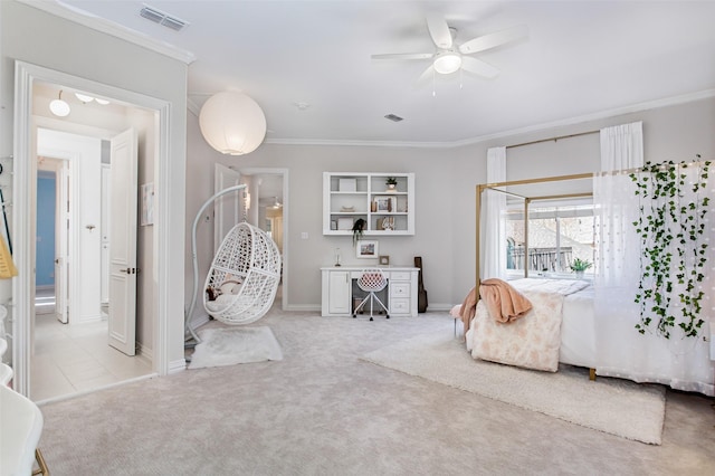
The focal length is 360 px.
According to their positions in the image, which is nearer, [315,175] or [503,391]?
[503,391]

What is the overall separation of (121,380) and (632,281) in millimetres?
3939

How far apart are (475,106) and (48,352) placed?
203 inches

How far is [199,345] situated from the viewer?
3504 mm

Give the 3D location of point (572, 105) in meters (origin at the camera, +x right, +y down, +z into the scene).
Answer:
(2.50, -1.54, 4.23)

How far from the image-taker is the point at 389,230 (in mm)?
5578

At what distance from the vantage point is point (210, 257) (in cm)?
484

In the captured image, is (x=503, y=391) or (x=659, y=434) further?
(x=503, y=391)

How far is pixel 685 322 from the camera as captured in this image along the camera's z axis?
8.23 ft

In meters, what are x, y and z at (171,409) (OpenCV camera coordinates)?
(-1.20, 1.10, 2.34)

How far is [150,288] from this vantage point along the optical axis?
3.32 m

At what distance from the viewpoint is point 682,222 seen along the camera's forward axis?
2518mm

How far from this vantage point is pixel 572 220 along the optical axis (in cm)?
480

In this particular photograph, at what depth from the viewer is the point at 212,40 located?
287cm

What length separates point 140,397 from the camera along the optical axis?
2.51 meters

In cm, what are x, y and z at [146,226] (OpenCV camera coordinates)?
(-192, -11, 332)

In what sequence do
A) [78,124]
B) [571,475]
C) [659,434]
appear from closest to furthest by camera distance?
[571,475], [659,434], [78,124]

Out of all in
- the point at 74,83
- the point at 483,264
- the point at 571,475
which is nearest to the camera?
the point at 571,475

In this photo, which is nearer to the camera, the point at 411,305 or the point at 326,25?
the point at 326,25

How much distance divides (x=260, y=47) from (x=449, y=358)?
316cm

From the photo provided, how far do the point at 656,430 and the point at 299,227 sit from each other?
4.65 metres

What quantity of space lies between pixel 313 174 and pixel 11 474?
5270mm

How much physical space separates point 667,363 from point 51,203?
10242mm
